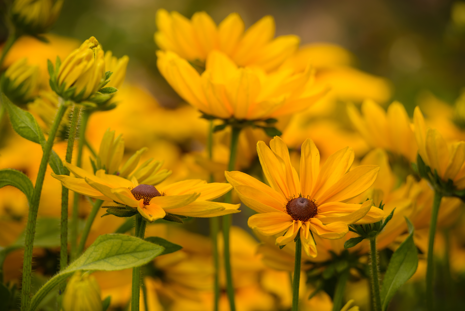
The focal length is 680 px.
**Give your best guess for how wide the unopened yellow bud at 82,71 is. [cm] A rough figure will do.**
2 cm

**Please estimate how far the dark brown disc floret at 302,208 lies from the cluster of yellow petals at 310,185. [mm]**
20 mm

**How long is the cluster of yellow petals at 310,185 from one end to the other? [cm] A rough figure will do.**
7 cm

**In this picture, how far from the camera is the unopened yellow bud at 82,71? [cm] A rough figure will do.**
30 cm

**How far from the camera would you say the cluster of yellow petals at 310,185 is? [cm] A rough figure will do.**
32 cm

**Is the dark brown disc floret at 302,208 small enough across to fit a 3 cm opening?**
Yep

